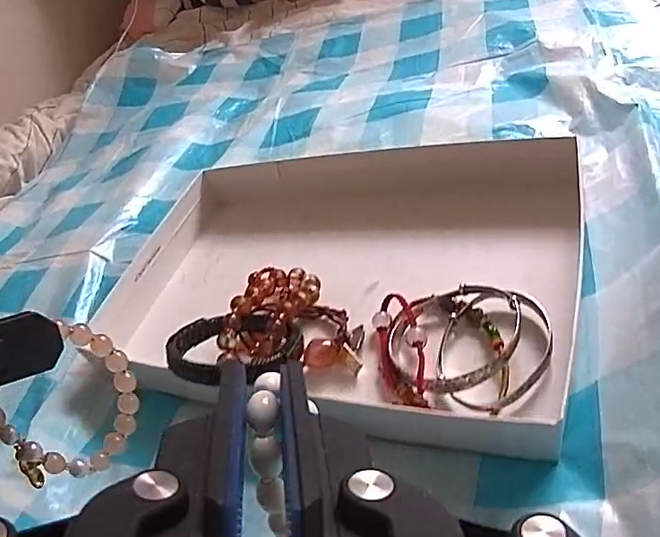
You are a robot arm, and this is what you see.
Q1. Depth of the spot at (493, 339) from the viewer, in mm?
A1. around 257 mm

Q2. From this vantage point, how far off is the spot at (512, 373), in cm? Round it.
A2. around 25 cm

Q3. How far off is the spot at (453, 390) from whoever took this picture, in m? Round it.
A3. around 0.25 m

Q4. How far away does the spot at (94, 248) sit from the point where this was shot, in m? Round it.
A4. around 0.45 m

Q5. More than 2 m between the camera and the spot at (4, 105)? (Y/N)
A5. N

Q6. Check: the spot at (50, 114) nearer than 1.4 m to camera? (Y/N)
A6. Y

